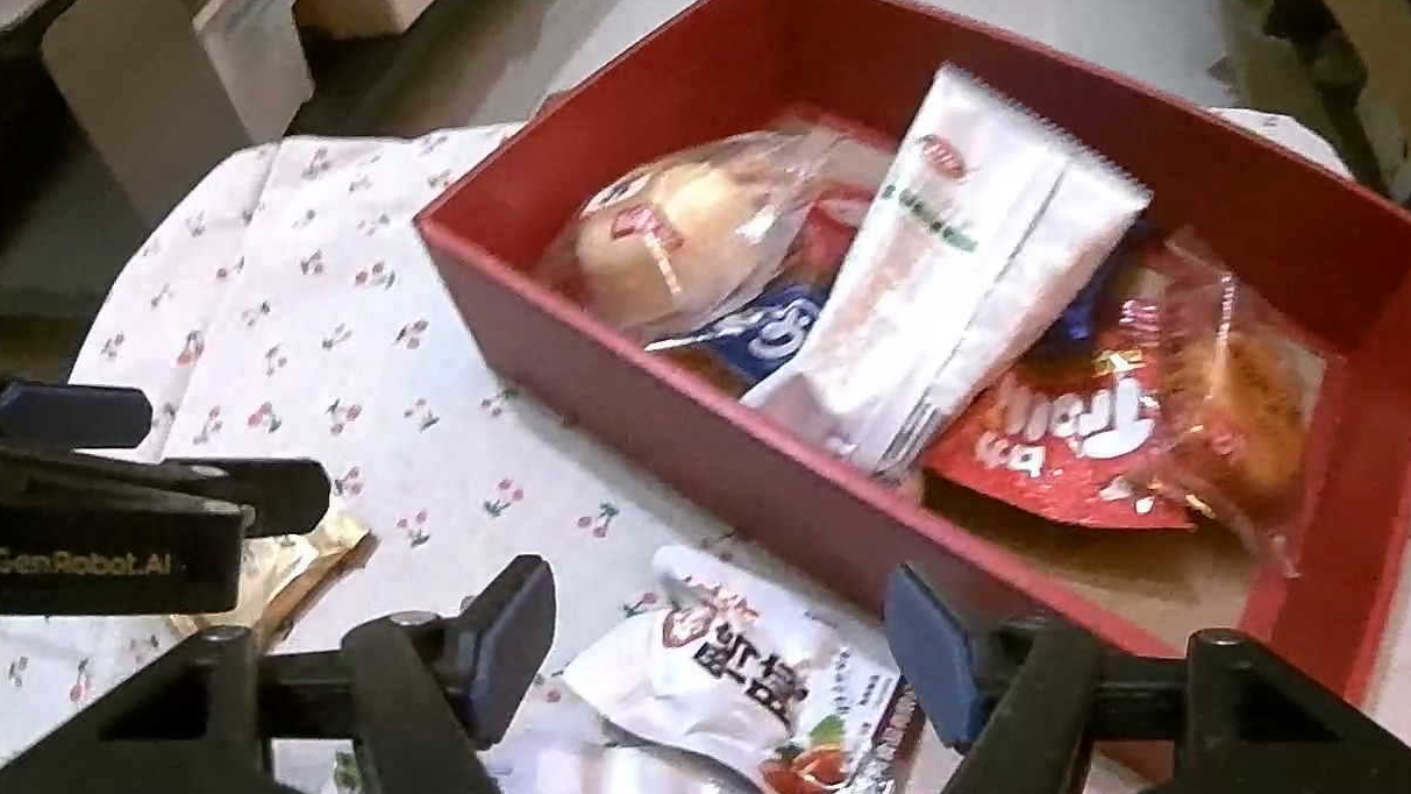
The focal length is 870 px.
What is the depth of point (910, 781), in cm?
21.1
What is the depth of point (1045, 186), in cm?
24.4
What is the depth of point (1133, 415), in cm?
24.0
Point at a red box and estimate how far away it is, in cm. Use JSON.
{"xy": [594, 371], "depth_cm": 23.9}
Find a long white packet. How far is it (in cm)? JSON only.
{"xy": [967, 278], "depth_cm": 23.9}
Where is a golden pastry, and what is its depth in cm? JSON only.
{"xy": [1240, 406], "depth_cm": 21.6}
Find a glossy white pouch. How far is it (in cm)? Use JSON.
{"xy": [746, 692], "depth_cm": 21.5}
